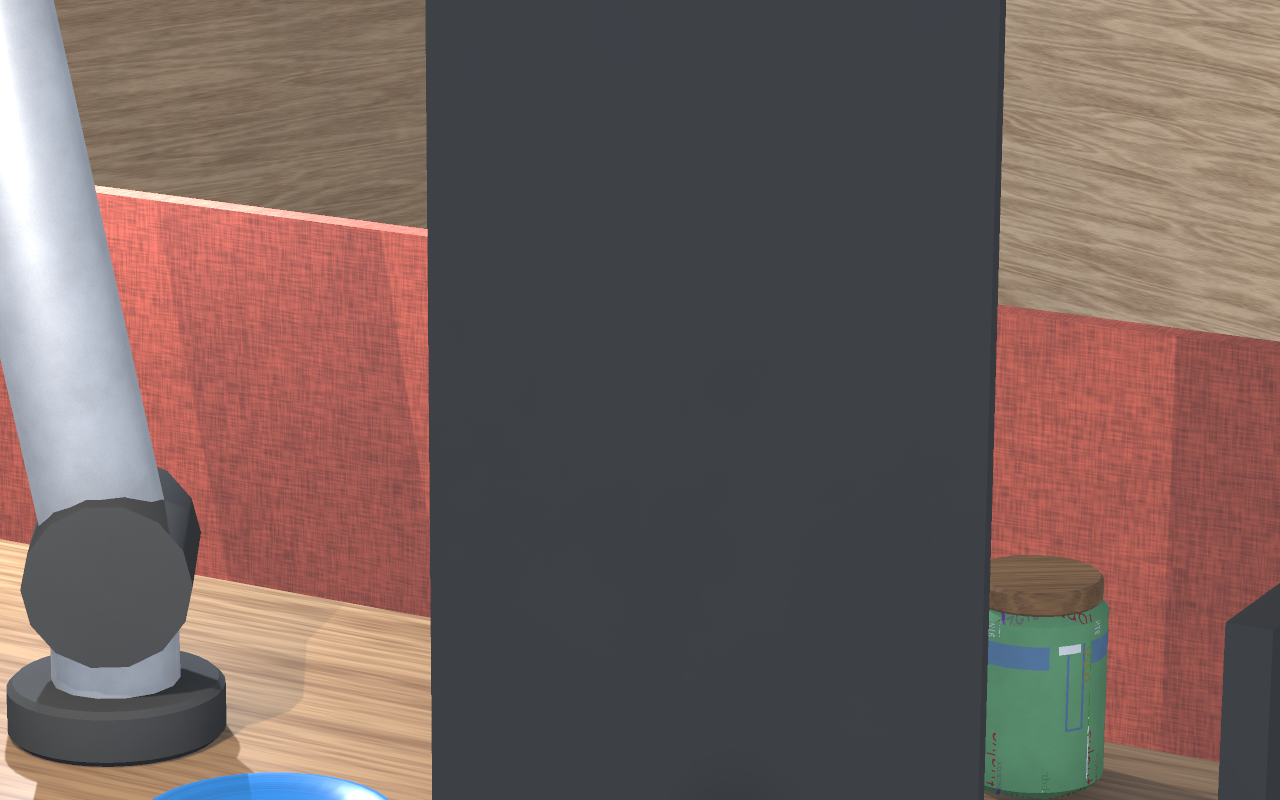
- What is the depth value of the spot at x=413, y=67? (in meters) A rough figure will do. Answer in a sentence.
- The distance between the camera and the spot at x=413, y=67 comes out to 5.7 m.
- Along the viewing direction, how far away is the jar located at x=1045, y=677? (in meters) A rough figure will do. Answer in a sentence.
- Judging by eye, the jar located at x=1045, y=677 is 2.5 m from the camera.
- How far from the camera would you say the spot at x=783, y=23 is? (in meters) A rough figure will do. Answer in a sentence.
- In camera coordinates, the spot at x=783, y=23 has a depth of 2.0 m.
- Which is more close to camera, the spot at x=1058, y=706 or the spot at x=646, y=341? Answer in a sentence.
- Of the spot at x=1058, y=706 and the spot at x=646, y=341, nearest the camera position is the spot at x=646, y=341.
